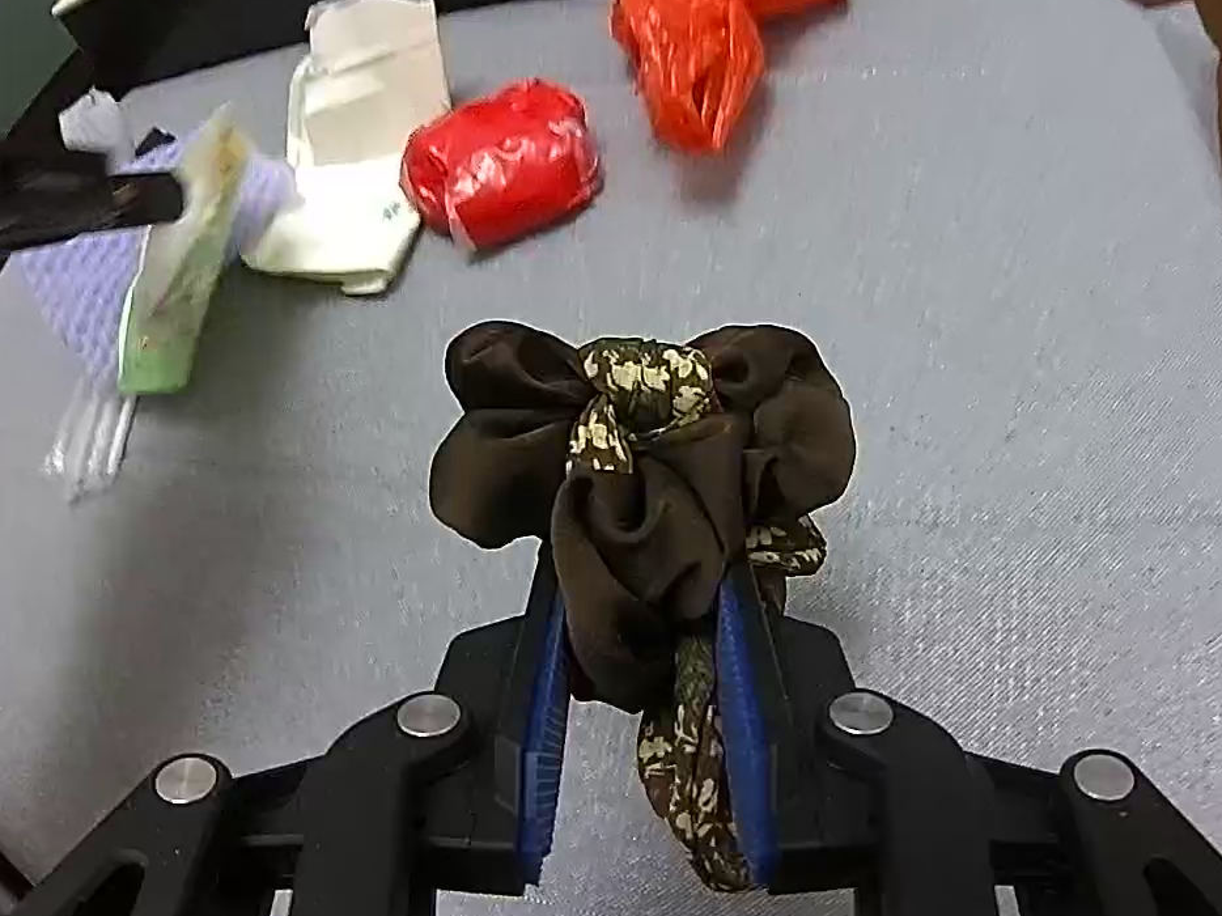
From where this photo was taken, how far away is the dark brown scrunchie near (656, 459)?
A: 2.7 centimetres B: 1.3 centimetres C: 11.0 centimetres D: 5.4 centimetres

C

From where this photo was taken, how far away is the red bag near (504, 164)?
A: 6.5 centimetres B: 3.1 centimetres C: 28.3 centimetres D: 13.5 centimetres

C

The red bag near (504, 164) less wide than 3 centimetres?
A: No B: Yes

A

